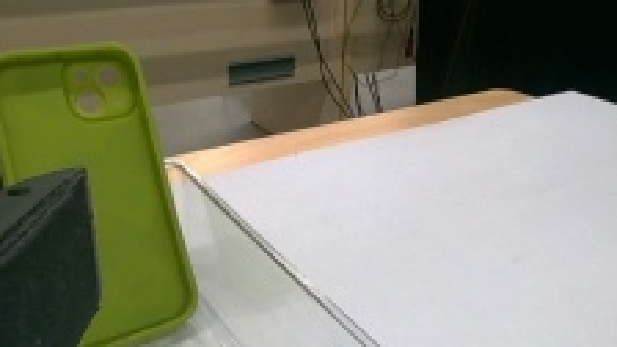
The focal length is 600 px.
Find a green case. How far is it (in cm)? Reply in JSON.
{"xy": [67, 92], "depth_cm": 30.7}
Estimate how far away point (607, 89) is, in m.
1.382
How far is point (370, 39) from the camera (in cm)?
190.4
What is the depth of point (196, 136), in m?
2.239
